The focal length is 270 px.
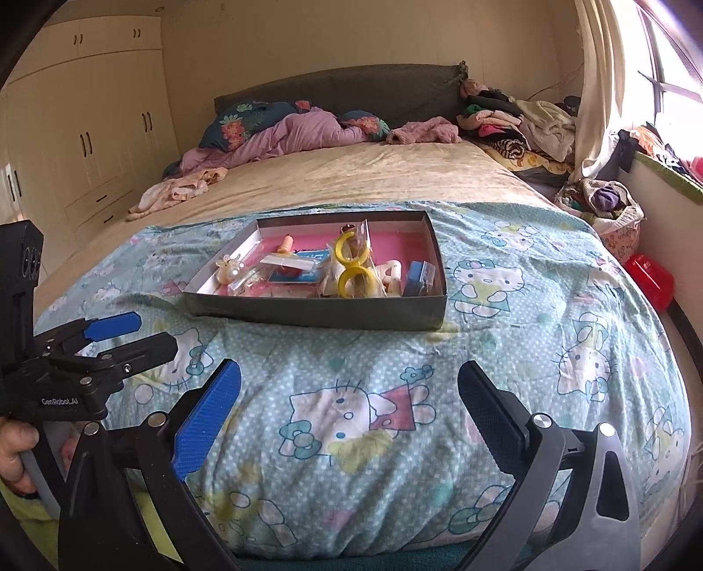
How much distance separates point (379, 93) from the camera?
1.634 m

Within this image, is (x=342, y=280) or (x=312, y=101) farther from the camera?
(x=312, y=101)

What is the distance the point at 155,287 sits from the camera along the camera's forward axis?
1.278 feet

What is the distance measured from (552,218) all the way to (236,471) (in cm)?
62.4

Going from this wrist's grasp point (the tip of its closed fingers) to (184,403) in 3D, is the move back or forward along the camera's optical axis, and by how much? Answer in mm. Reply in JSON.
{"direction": "back", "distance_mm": 55}

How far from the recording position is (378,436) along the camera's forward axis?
18.1cm

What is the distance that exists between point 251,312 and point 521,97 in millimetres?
2487

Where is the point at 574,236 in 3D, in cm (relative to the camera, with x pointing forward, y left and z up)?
(37.0, -42.6, 9.9)

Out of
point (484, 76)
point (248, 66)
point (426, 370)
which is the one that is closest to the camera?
point (426, 370)

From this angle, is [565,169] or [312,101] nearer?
[565,169]

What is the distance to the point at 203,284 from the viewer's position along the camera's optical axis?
1.080 feet

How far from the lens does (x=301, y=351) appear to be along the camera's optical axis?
262 mm

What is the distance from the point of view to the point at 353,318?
0.860 ft

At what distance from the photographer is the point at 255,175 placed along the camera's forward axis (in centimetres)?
105.7

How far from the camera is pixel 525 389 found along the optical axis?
0.595ft

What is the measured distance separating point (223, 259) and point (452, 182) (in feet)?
2.064

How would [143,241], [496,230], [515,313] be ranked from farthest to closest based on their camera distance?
[143,241] → [496,230] → [515,313]

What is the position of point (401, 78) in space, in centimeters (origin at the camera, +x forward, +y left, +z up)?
(155.5, -39.3, 158.4)

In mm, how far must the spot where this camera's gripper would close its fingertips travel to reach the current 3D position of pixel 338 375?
115

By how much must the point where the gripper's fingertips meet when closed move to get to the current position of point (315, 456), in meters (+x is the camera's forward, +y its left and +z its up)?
(0.043, 0.026, -0.088)

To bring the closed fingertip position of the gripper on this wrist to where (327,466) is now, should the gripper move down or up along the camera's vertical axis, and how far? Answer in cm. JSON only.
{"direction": "down", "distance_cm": 9.2}

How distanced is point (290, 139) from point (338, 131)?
0.956 ft

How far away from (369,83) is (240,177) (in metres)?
1.338

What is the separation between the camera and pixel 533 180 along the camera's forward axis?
49.83 inches

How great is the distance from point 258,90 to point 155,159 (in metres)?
1.280

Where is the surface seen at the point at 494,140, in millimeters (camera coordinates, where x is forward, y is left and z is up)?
(1283, -880, 897)

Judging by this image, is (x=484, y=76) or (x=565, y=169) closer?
(x=565, y=169)
